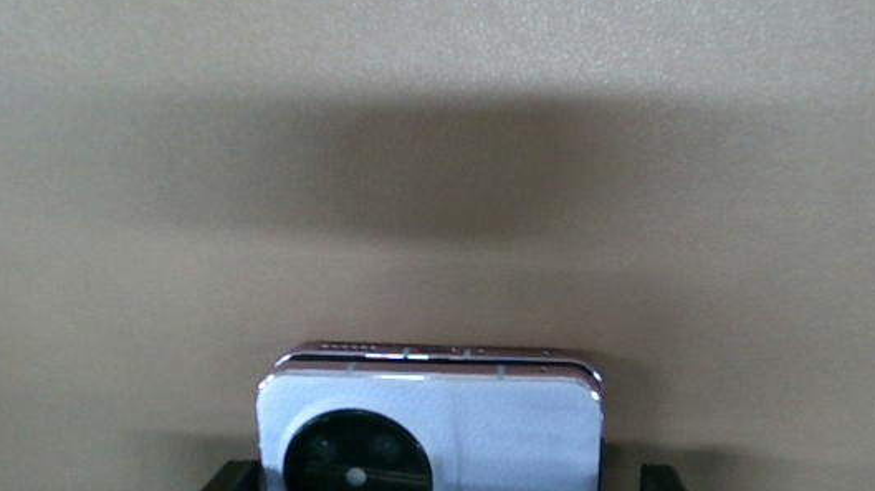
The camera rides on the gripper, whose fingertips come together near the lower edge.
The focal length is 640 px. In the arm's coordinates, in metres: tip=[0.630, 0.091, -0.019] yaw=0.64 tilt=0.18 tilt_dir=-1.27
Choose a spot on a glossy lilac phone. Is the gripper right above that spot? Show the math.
Glossy lilac phone: at (429, 485)
Spot straight below the gripper: (452, 477)
Offset right in the image ≈ -0.002 m
Offset up in the image ≈ 0.014 m
Image right, in the arm's axes = (cos(yaw), sin(yaw)) = (cos(0.64), sin(0.64)) = (0.802, 0.597)
Image up, in the arm's axes = (-sin(yaw), cos(yaw)) = (-0.597, 0.802)
Move = offset right · image right + offset up · image up = -0.002 · (0.802, 0.597) + 0.014 · (-0.597, 0.802) = (-0.010, 0.010) m
New position = tip + move = (0.630, 0.091) + (-0.010, 0.010) = (0.620, 0.101) m
Length of the move = √((-0.010)² + 0.010²) = 0.014 m
Lined up (within 0.02 m)? 0.014 < 0.02, so yes
